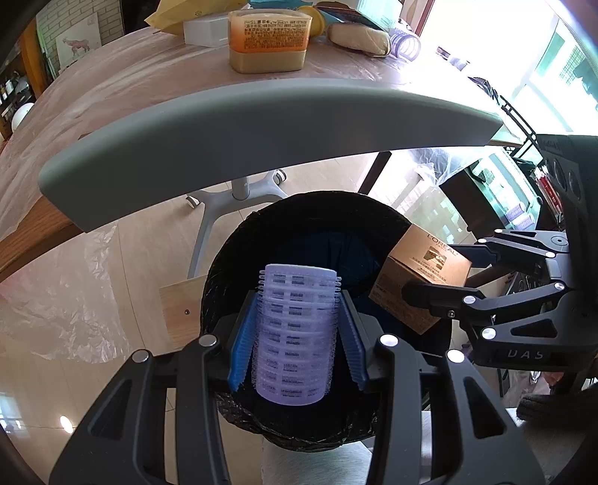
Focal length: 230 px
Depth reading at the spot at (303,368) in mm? 87
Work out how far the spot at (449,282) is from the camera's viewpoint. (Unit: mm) 123
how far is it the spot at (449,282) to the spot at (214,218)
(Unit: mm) 698
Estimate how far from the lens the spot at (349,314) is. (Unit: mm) 92
